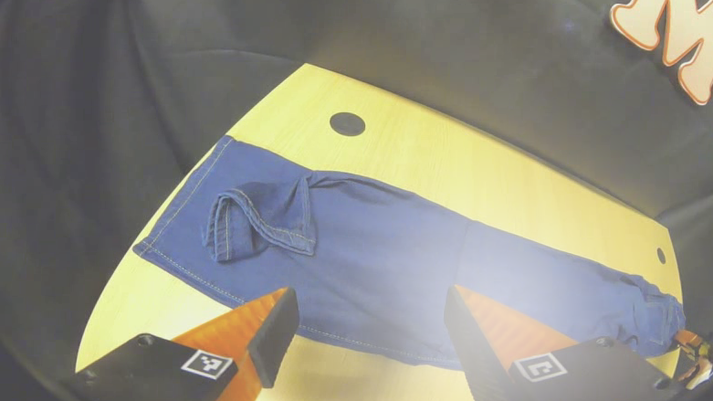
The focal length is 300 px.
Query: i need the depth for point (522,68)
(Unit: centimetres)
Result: 31.5
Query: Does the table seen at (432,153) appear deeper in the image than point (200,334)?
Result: Yes
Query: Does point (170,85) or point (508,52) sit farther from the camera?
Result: point (170,85)
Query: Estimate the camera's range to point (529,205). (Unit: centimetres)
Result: 38.2
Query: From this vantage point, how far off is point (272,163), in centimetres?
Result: 32.2
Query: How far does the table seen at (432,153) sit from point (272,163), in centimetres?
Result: 22.0
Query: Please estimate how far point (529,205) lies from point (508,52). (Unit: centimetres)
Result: 25.3
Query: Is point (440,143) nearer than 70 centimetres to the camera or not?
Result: Yes
